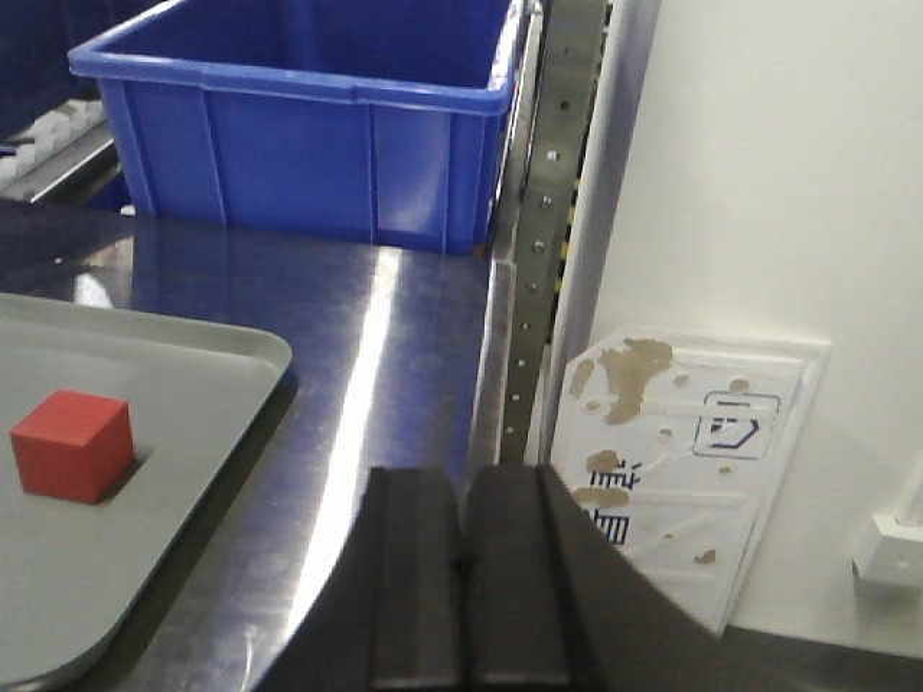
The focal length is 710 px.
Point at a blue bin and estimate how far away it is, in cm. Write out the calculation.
Pixel: (335, 118)
Endpoints: (113, 126), (502, 126)
Apparent size = 502 - 113 = 389 px
Actual size ≈ 32.2 cm
Depth = focal length · actual size / apparent size = 710 · 32.2 / 389 = 58.8 cm
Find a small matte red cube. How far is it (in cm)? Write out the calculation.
Pixel: (72, 446)
Endpoints: (62, 497), (81, 392)
Apparent size = √((81 - 62)² + (497 - 392)²) = 107 px
Actual size ≈ 4.7 cm
Depth = focal length · actual size / apparent size = 710 · 4.7 / 107 = 31.2 cm
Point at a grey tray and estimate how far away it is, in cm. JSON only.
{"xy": [193, 381], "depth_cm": 41.2}
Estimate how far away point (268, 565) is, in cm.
31.0
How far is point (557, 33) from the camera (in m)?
0.659
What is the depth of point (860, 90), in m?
0.731
